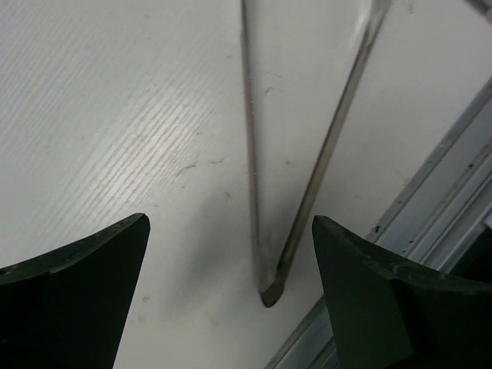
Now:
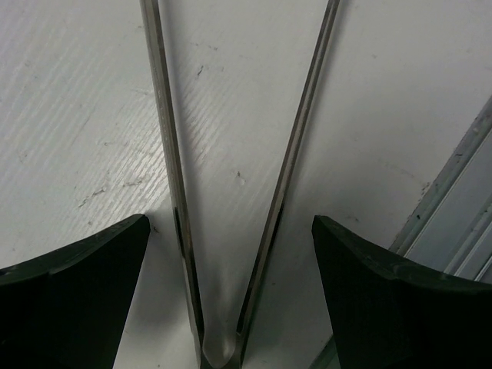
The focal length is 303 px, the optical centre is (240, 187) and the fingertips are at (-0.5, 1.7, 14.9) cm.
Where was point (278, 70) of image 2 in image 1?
[319, 95]
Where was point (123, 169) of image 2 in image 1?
[209, 152]
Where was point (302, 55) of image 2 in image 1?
[336, 87]
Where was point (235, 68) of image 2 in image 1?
[291, 91]
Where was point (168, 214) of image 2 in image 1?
[238, 186]
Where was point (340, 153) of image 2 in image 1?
[354, 154]
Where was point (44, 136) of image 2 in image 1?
[155, 124]
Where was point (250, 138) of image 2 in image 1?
[296, 139]
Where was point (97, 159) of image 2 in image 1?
[192, 143]
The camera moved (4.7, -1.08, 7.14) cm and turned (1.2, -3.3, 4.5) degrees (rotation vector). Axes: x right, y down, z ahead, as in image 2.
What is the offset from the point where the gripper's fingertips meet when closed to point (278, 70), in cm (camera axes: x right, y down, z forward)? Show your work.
In image 1: (319, 95)
Lens distortion: small
Without the rotation = (319, 95) rotated by (-1.2, 3.3, -4.5) degrees = (330, 94)
Shift in x = 330 − 278 = 52 px
Pixels from centre = 330 − 240 = 90 px
Depth = (focal length × move right − pixels from centre × move ahead) / shift = (303 × 4.7 − 90 × 7.14) / 52 = (1424.1 − 642.6) / 52 = 781.5 / 52 = 15.0 cm
Right of the camera = (x − centre x) × depth / focal length = (278 − 240) × 15.0 / 303 = 1.9 cm
Down from the camera = (y − centre y) × depth / focal length = (70 − 187) × 15.0 / 303 = -5.8 cm
From the fingertips = (right, down, depth) − fingertips = (1.9, -5.8, 15.0) − (-0.5, 1.7, 14.9) = (2.4, -7.5, 0.1) cm
Between the fingers? no
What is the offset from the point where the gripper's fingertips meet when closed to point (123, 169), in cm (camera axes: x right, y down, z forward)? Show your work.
In image 1: (209, 152)
Lens distortion: small
Without the rotation = (209, 152) rotated by (-1.2, 3.3, -4.5) degrees = (224, 160)
Shift in x = 224 − 123 = 101 px
Pixels from centre = 224 − 240 = -16 px
Depth = (focal length × move right − pixels from centre × move ahead) / shift = (303 × 4.7 − (-16) × 7.14) / 101 = (1424.1 − (-114.24)) / 101 = 1538.34 / 101 = 15.2 cm
Right of the camera = (x − centre x) × depth / focal length = (123 − 240) × 15.2 / 303 = -5.9 cm
Down from the camera = (y − centre y) × depth / focal length = (169 − 187) × 15.2 / 303 = -0.9 cm
From the fingertips = (right, down, depth) − fingertips = (-5.9, -0.9, 15.2) − (-0.5, 1.7, 14.9) = (-5.4, -2.6, 0.3) cm
Between the fingers? no
